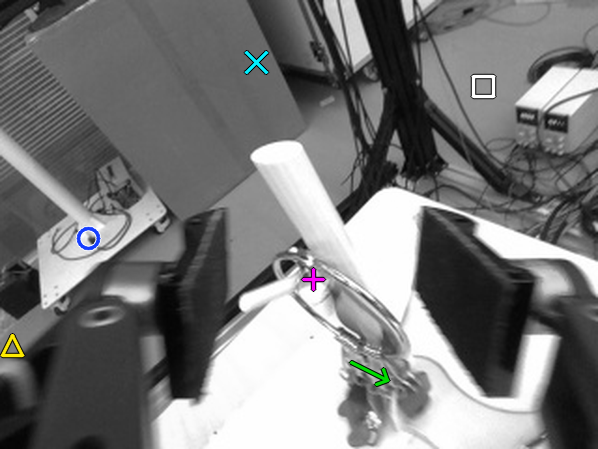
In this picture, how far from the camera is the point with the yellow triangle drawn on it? About 5.5 ft
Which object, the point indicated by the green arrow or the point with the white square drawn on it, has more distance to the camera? The point with the white square drawn on it
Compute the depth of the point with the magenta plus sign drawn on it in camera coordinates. About 0.6 ft
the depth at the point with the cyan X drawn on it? About 5.3 ft
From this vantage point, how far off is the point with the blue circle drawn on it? About 6.1 ft
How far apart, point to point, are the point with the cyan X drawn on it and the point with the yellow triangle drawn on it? About 5.2 ft
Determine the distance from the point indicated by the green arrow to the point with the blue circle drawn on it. About 6.2 ft
